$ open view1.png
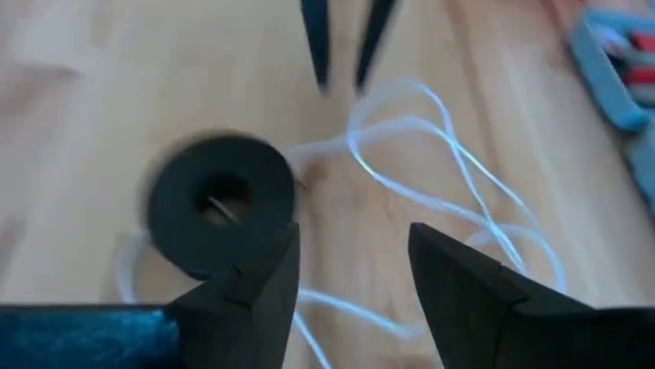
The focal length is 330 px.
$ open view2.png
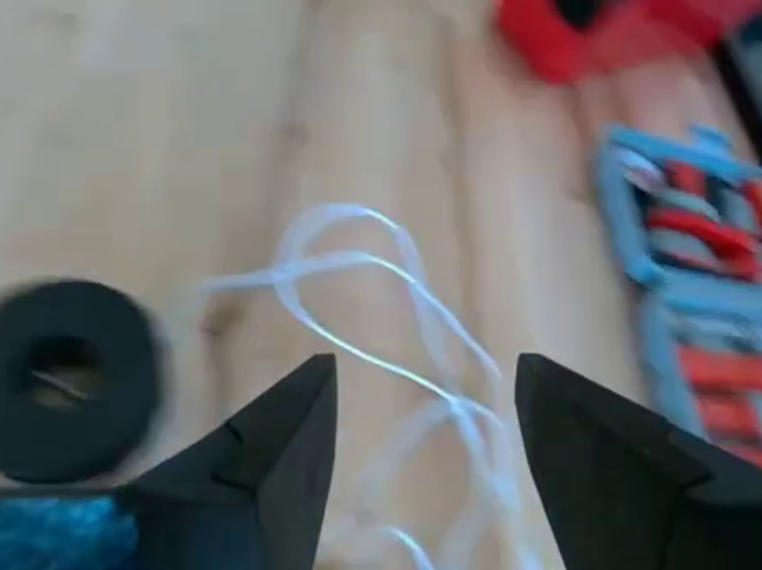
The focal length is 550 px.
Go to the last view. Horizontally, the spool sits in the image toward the left.
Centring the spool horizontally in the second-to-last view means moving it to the right.
